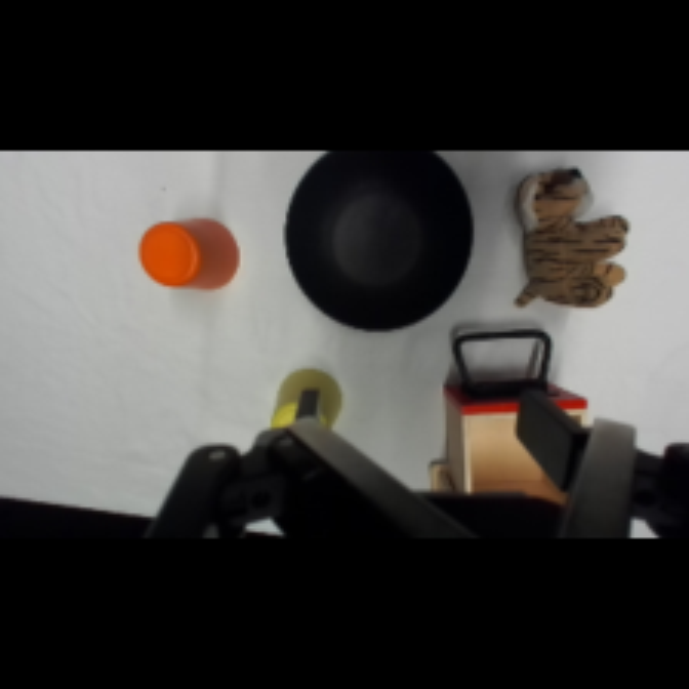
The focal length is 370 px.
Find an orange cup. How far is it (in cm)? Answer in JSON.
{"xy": [195, 253], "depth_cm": 33.9}
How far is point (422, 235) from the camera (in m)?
0.402
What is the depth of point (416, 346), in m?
0.436
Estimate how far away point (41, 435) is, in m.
0.480
